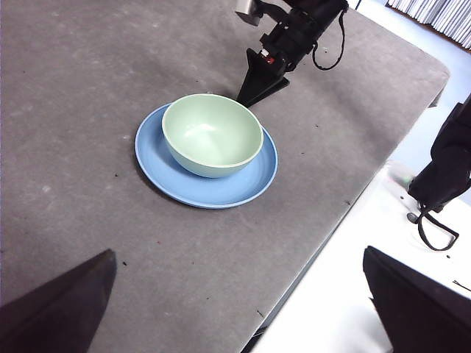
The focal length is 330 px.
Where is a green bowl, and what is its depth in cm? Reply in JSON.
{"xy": [213, 135], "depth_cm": 50.3}
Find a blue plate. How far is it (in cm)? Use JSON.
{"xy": [195, 190], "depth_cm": 43.8}
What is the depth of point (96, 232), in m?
0.380
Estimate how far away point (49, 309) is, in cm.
8.6
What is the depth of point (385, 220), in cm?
49.1
